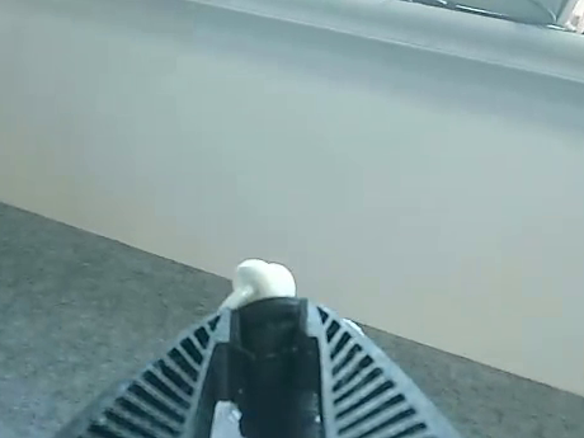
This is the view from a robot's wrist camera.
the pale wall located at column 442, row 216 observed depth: 47.6 centimetres
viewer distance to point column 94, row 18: 53.8 centimetres
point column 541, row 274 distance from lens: 46.2 centimetres
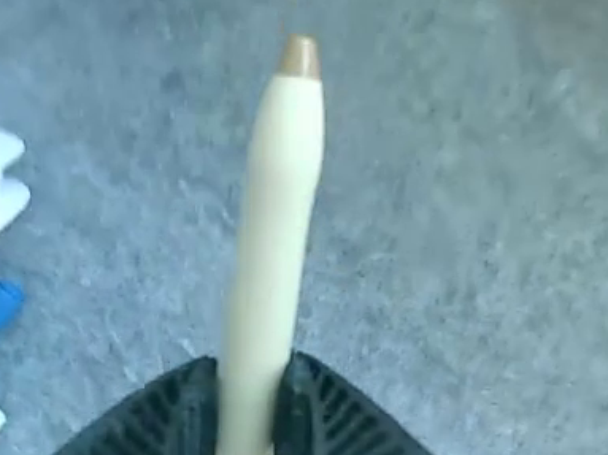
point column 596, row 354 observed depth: 24.9 centimetres
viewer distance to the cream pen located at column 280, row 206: 11.4 centimetres
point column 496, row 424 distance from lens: 24.2 centimetres
